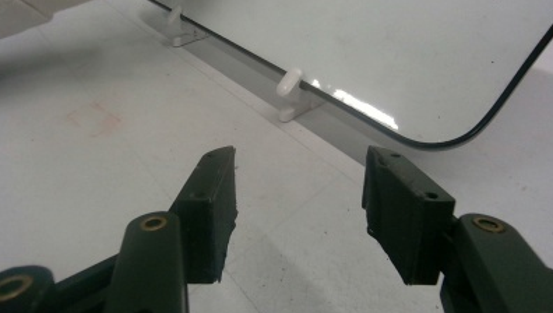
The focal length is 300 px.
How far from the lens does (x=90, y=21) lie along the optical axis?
36.5 centimetres

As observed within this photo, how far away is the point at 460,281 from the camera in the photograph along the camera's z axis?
2.60 inches

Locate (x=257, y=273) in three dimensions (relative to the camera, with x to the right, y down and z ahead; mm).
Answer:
(-10, 59, 154)

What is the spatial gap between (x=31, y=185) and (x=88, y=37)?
21.7 cm

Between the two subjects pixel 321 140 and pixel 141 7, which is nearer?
pixel 321 140

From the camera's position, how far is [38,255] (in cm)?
16.3

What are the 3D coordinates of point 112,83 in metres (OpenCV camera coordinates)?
(-0.150, -0.067, 0.274)

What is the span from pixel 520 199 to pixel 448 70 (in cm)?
8.8

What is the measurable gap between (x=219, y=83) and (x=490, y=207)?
0.720 ft

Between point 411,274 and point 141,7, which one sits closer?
point 411,274

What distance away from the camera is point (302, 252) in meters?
0.161

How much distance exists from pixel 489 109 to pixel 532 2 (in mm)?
59

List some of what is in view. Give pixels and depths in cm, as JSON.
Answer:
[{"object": "faint reddish stain", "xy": [92, 118], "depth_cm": 24.1}, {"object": "white sleeve", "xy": [20, 7], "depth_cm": 23.7}]

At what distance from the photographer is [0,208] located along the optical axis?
0.183 m

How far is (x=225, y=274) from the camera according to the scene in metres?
0.154

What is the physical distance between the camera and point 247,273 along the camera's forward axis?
0.154 meters

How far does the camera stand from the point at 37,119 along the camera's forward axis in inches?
9.48

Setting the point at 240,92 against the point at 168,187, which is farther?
the point at 240,92
